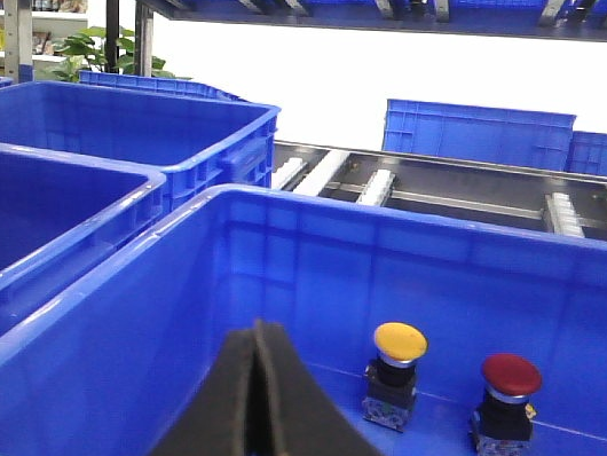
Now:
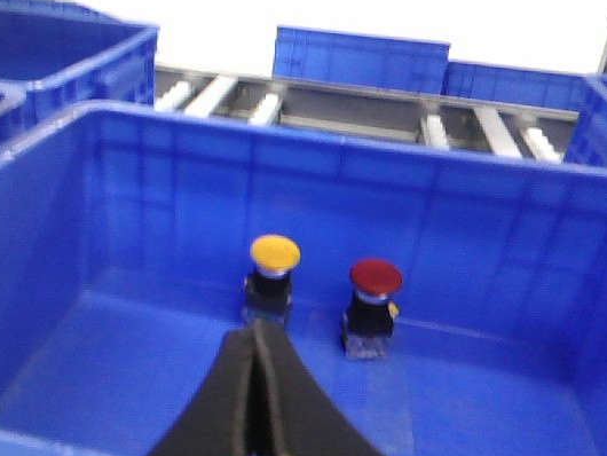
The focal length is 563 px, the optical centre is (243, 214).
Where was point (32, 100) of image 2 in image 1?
[170, 181]
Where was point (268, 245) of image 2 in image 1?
[393, 333]
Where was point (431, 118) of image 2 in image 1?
[557, 195]
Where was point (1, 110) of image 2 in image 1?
[146, 193]
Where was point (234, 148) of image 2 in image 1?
[358, 232]
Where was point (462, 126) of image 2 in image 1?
[593, 204]
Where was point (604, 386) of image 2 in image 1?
out of view
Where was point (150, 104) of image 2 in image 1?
[269, 181]
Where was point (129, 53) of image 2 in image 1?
[253, 133]
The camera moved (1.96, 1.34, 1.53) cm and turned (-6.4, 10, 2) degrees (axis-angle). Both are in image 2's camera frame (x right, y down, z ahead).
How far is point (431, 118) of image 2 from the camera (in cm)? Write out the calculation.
In image 1: (557, 195)
Lens distortion: small
Without the rotation = (557, 195) rotated by (6.4, -10, -2) degrees = (439, 127)
Disparity in y = 127 - 118 = 9 px, too small to triangulate
Depth ~ 109.1 cm
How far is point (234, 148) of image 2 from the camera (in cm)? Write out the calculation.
In image 1: (358, 232)
Lens distortion: small
Without the rotation = (358, 232) rotated by (6.4, -10, -2) degrees = (258, 167)
Disparity in x = 258 - 234 = 24 px
Pixels from centre = 258 - 243 = 15 px
Depth = (focal length * move right - pixels from centre * move ahead) / disparity = (563 * 1.96 - 15 * 1.53) / 24 = (1103.48 - 22.95) / 24 = 1080.53 / 24 = 45.0 cm
